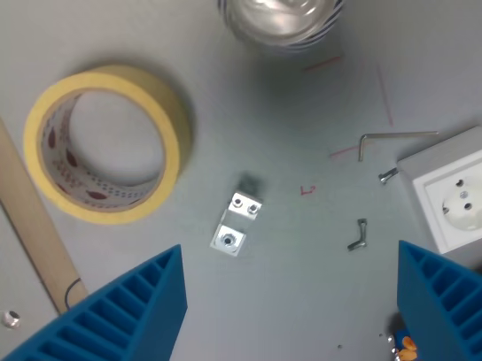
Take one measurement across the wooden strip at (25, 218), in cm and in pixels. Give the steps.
True size ≈ 2.9 cm
Edge pixels: (13, 225), (45, 209)
Apparent size = √((45 - 13)² + (225 - 209)²) = 36 px
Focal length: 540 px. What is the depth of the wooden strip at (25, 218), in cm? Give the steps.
Depth = focal length · true size / apparent size = 540 · 2.9 / 36 = 43.5 cm
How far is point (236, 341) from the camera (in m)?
0.467
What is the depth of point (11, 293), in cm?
44.8
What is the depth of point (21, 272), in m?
0.440
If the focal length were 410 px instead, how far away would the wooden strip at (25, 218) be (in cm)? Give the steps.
Depth = focal length · true size / apparent size = 410 · 2.9 / 36 = 33.0 cm
